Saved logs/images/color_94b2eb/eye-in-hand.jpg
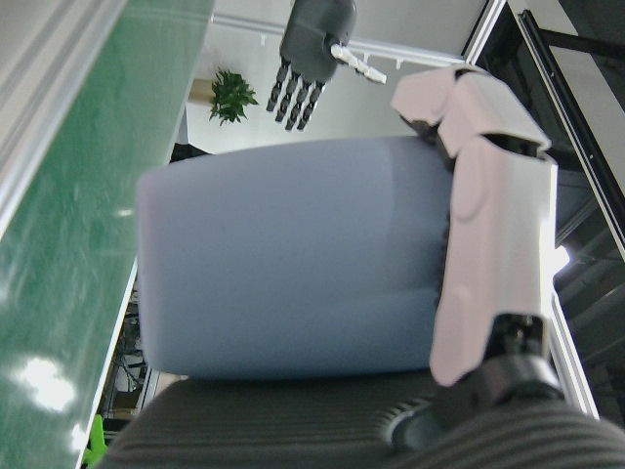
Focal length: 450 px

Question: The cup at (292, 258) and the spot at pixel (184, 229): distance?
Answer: ~48 mm

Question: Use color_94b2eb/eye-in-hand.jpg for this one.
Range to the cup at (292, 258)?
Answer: ~190 mm

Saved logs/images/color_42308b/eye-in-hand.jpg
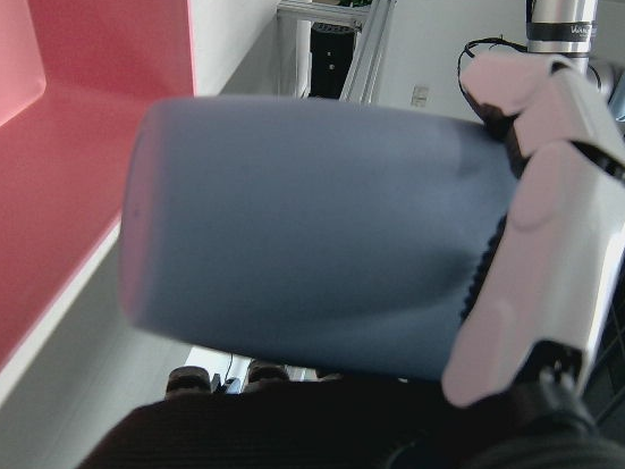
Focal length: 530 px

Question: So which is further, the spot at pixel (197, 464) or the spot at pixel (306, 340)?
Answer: The spot at pixel (306, 340)

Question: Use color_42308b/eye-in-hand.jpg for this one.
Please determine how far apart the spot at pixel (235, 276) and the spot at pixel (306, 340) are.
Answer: ~23 mm

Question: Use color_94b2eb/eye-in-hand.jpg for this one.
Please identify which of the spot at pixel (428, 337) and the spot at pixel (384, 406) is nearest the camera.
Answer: The spot at pixel (384, 406)

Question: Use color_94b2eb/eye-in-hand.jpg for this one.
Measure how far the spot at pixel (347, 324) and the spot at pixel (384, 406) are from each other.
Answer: ~68 mm

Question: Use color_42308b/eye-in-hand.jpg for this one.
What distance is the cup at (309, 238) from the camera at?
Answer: ~102 mm

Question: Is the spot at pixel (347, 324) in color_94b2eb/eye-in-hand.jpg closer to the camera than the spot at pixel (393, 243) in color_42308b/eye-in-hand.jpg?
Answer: No

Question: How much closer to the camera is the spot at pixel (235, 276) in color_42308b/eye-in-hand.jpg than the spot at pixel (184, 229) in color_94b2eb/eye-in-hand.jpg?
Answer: 83 mm

